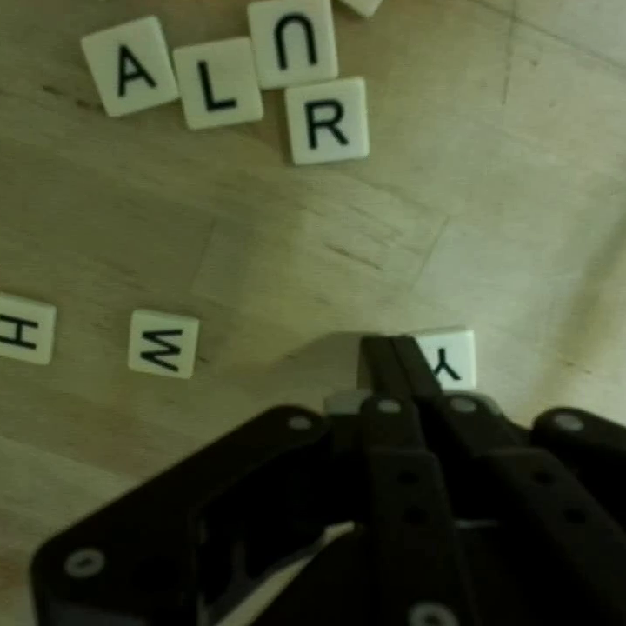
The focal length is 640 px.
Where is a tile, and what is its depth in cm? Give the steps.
Pixel: (123, 49)
Opposite edges: (94, 79), (168, 56)
Size in the image = √((168 − 94)² + (79 − 56)²) = 77 px
Real size ≈ 1.8 cm
Depth = focal length × real size / size in the image = 640 × 1.8 / 77 = 15.0 cm
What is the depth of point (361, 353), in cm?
16.5
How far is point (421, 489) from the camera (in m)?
0.094
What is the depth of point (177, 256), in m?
0.173
